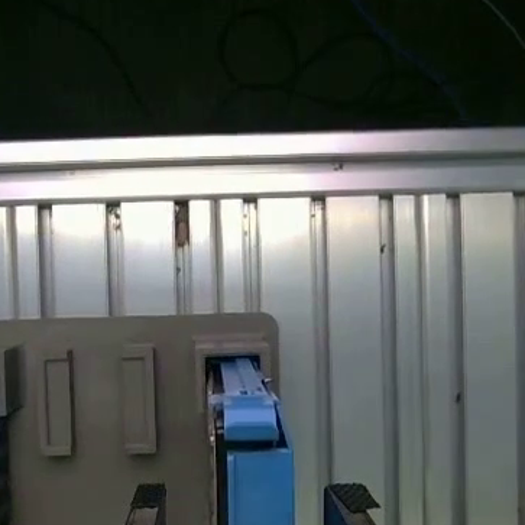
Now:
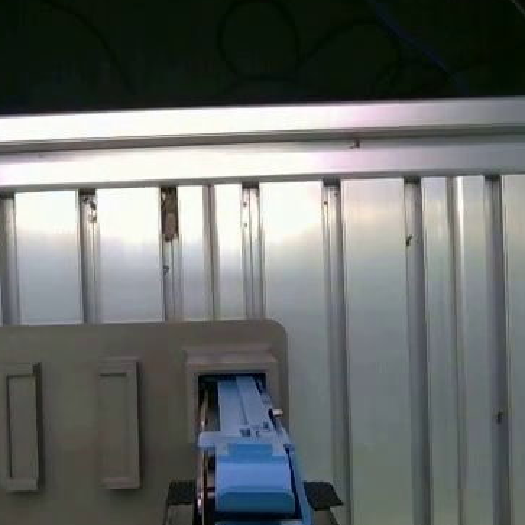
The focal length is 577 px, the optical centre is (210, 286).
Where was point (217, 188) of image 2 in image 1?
[222, 202]
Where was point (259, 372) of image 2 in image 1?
[255, 355]
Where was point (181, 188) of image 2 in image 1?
[192, 202]
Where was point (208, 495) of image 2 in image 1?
[218, 432]
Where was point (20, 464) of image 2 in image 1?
[56, 434]
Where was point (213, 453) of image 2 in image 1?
[220, 406]
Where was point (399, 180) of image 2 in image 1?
[375, 197]
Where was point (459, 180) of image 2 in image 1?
[425, 197]
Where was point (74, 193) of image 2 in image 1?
[102, 205]
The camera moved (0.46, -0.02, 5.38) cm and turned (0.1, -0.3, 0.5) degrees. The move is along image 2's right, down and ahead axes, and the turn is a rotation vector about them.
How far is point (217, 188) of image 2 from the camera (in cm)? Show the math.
Match in image 1: (222, 202)
Lens distortion: small
Corrected for the turn = (222, 202) rotated by (-0.1, 0.3, -0.5) degrees = (224, 203)
Disparity in y = 203 - 188 = 15 px
Pixels from centre = 203 - 286 = -83 px
Depth = (focal length × move down - pixels from centre × move ahead) / disparity = (577 × (-0.02) - (-83) × 5.38) / 15 = (-11.54 - (-446.54)) / 15 = 435 / 15 = 29.0 cm
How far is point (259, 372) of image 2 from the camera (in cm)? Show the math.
Match in image 1: (255, 355)
Lens distortion: small
Corrected for the turn = (255, 355) rotated by (-0.1, 0.3, -0.5) degrees = (259, 356)
Disparity in y = 356 - 372 = -16 px
Pixels from centre = 356 - 286 = 70 px
Depth = (focal length × move down - pixels from centre × move ahead) / disparity = (577 × (-0.02) - 70 × 5.38) / (-16) = (-11.54 - 376.6) / (-16) = -388.14 / (-16) = 24.3 cm
